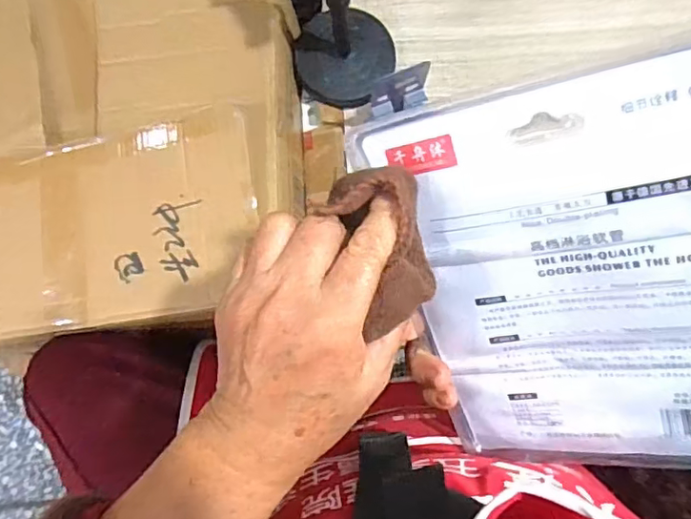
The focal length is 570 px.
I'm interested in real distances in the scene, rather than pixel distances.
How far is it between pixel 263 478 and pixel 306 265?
100mm

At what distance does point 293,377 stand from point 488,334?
11.8cm

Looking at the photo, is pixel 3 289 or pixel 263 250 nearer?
pixel 263 250

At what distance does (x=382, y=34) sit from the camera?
637mm

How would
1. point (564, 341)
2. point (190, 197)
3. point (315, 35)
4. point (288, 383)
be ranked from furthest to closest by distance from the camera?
point (315, 35) → point (190, 197) → point (564, 341) → point (288, 383)

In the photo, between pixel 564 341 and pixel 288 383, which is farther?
pixel 564 341

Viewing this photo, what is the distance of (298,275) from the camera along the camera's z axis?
260 mm

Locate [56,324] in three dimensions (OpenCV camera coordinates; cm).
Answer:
(-28.0, 6.5, 57.5)

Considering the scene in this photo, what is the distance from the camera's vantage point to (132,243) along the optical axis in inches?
22.72

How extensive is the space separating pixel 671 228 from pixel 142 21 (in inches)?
22.29

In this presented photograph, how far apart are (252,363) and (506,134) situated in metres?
0.154

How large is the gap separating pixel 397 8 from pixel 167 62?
0.872 feet

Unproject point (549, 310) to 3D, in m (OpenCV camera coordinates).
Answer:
(0.106, 0.027, 0.288)

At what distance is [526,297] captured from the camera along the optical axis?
0.948 feet

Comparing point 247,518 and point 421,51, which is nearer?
point 247,518

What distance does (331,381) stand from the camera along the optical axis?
0.253m

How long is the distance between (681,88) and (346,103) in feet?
1.473

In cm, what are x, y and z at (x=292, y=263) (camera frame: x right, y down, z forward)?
(-2.3, 0.2, 26.3)

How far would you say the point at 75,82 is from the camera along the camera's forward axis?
0.674 m

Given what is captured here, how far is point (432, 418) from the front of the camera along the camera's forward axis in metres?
0.397

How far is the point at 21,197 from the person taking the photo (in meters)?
0.617

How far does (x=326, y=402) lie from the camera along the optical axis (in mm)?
256

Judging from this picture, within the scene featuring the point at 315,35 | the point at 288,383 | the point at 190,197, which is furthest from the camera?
the point at 315,35
